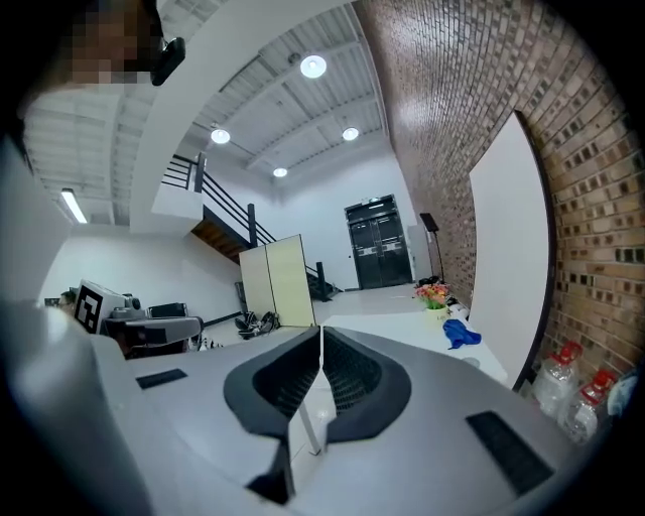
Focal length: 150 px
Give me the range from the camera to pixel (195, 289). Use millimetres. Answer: about 3263 millimetres
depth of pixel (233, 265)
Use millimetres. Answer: about 4533 millimetres
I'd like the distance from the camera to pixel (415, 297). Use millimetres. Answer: about 3237 millimetres
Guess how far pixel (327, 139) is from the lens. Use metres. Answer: about 5.219 metres
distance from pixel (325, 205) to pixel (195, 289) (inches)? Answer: about 211.6 inches
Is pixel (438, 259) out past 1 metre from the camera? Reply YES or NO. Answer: YES
